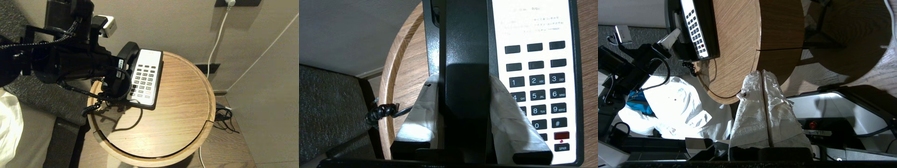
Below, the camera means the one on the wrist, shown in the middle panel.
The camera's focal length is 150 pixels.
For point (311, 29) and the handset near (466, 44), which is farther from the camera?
point (311, 29)
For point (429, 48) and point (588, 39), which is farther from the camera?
point (588, 39)
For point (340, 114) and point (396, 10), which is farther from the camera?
point (340, 114)
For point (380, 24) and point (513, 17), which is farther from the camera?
point (380, 24)
